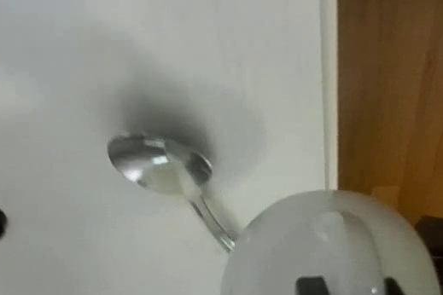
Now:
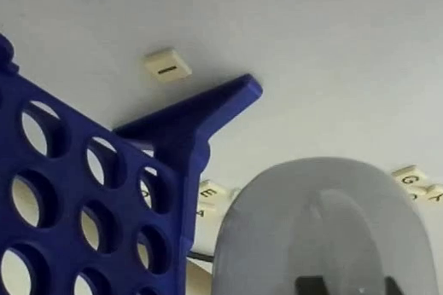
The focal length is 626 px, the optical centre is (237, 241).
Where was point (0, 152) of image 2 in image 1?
out of view
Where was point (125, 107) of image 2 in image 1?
out of view
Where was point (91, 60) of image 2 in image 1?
out of view
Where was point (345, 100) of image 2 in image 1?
out of view
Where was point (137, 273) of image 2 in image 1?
out of view
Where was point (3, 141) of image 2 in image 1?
out of view
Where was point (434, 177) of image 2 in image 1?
out of view
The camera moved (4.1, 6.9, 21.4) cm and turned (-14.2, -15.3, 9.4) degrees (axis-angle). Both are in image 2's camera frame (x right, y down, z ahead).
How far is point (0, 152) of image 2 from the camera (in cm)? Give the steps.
Match in image 1: out of view, so can't triangulate
Depth by eye ≈ 22.9 cm
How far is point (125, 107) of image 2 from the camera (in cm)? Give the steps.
Match in image 1: out of view, so can't triangulate
Depth by eye ≈ 35.0 cm
